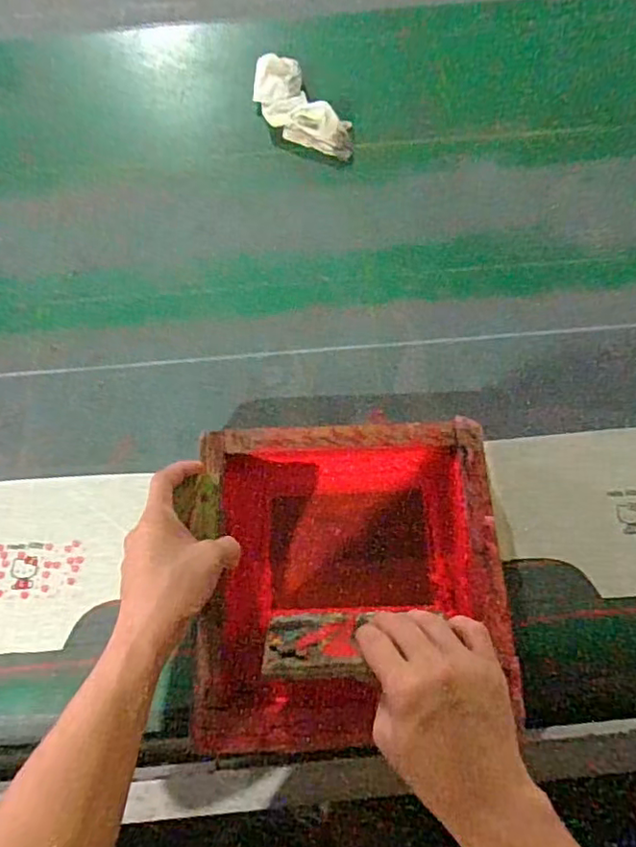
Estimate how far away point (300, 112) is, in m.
0.695
